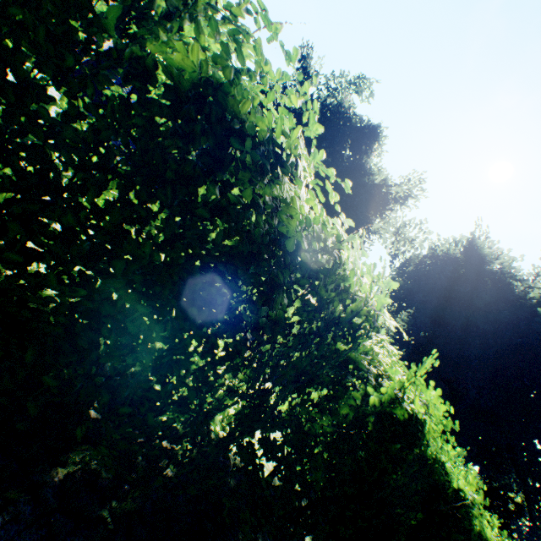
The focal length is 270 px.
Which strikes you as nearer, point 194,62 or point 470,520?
point 194,62

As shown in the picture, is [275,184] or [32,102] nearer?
[32,102]

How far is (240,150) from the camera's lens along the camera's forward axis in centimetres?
118

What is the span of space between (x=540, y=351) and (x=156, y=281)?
2525 centimetres

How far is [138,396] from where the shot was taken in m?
1.34

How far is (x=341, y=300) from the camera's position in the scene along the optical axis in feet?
8.23

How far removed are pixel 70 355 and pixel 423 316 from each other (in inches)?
904

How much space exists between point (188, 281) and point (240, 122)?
82cm

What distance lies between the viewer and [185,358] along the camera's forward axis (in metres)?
1.54

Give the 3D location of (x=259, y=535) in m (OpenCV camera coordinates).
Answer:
(-0.11, 2.61, 2.67)

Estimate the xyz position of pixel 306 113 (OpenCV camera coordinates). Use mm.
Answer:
(179, -783, 1351)

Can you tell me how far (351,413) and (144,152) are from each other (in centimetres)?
240

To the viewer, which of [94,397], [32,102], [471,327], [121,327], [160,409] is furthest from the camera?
[471,327]

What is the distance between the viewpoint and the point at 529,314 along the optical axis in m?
18.2

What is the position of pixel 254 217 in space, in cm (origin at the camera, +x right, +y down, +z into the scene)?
(-16, -52, 267)

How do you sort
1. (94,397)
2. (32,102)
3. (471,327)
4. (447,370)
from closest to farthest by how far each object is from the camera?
(32,102) → (94,397) → (447,370) → (471,327)

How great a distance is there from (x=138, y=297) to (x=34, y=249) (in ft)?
1.34

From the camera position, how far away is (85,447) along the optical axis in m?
1.65

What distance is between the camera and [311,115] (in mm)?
1372

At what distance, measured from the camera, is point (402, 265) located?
2202 cm

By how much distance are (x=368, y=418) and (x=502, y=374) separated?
23.4 m

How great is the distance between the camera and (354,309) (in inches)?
65.6

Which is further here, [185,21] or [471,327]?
[471,327]
